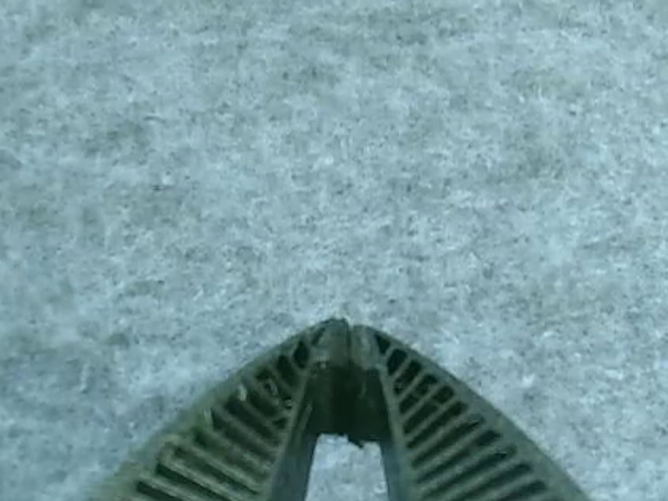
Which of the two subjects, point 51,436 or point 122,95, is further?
point 122,95

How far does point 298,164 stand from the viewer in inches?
6.76

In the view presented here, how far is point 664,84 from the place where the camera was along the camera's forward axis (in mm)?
176

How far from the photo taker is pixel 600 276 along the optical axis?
16.1 centimetres

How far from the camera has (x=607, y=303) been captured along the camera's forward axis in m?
0.159

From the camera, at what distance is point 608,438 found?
0.496 feet

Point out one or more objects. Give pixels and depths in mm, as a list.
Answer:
- grey table [350, 62]: 180 mm

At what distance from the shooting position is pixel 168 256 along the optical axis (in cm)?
16.5

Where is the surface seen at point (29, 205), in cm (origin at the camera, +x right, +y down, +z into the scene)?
(-6.9, -1.1, 17.0)

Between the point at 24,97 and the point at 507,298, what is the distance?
0.125m

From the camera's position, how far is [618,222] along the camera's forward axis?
0.540ft

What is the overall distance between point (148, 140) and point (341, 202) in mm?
49

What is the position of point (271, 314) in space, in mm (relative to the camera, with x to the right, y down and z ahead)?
(-14, 14, 161)

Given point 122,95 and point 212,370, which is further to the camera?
point 122,95

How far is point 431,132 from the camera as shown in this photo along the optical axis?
0.174 meters

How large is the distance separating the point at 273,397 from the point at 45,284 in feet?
0.265

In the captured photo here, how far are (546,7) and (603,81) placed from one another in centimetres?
2.6
